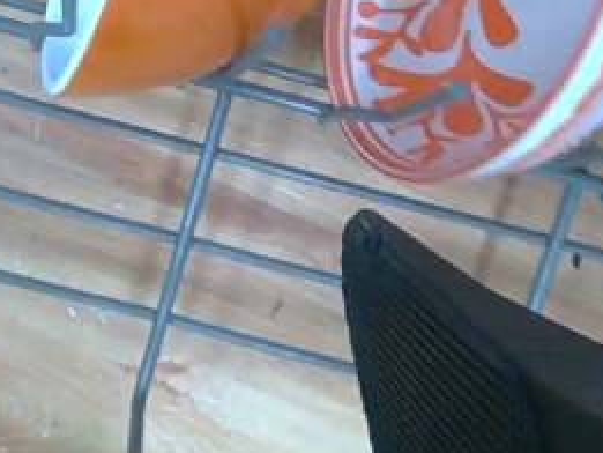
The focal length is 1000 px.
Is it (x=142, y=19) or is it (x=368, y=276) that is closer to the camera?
(x=368, y=276)

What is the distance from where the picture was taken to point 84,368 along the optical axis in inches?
13.66

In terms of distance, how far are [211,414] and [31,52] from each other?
14.1cm

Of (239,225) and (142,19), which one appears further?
(239,225)

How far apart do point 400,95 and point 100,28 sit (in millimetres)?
118

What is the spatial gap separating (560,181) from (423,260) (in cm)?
23.3

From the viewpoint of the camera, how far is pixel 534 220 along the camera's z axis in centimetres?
35.3

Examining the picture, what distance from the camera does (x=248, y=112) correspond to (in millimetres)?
330

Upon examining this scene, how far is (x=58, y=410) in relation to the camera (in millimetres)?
350

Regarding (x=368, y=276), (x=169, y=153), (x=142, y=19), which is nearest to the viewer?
(x=368, y=276)

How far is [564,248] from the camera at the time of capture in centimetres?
35.5

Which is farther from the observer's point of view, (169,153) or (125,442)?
(125,442)

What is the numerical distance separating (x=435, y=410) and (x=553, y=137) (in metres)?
0.133

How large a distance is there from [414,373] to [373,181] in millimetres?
228

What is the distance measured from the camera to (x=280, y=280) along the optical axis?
34.8 cm

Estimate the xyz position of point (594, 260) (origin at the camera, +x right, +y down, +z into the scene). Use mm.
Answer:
(96, 10, 359)

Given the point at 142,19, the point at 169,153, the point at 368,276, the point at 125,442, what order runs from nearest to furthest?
the point at 368,276
the point at 142,19
the point at 169,153
the point at 125,442

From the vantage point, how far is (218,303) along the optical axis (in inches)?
13.66

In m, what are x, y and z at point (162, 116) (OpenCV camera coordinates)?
(-0.046, -0.036, 0.326)

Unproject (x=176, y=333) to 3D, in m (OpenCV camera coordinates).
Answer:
(-0.044, 0.037, 0.348)

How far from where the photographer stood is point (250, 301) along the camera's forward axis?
0.349 m

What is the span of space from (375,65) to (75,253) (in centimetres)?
12.0

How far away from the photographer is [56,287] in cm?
33.2
